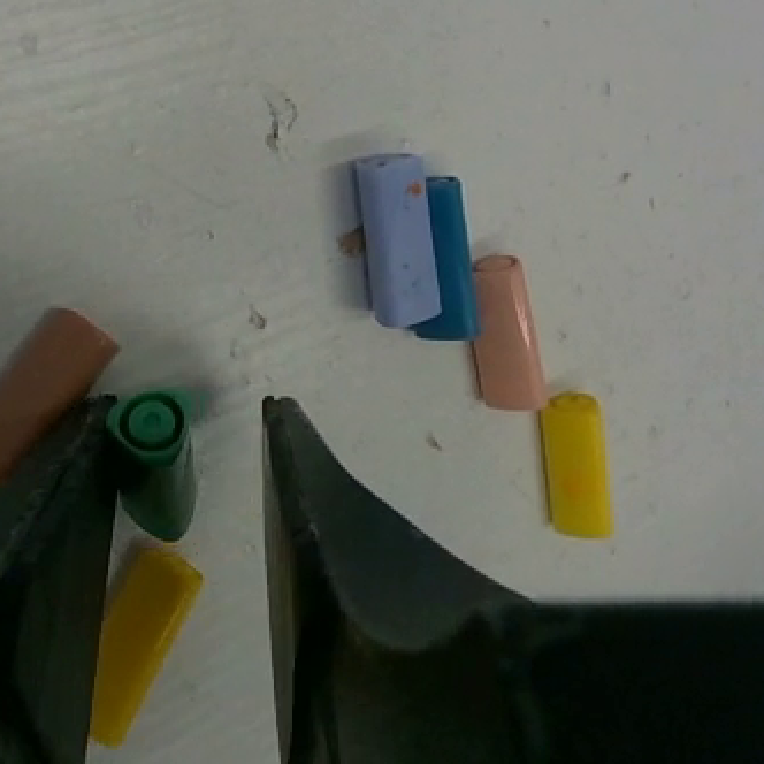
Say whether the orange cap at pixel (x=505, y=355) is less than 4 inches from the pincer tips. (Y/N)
Y
